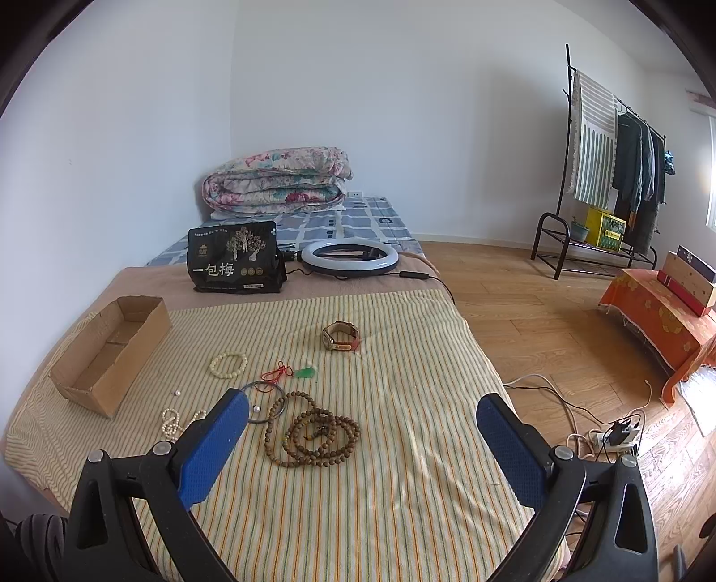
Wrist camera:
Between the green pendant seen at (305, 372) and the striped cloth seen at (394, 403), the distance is 133 mm.
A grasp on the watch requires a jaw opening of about 64 mm.
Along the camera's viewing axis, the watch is 457 mm out.
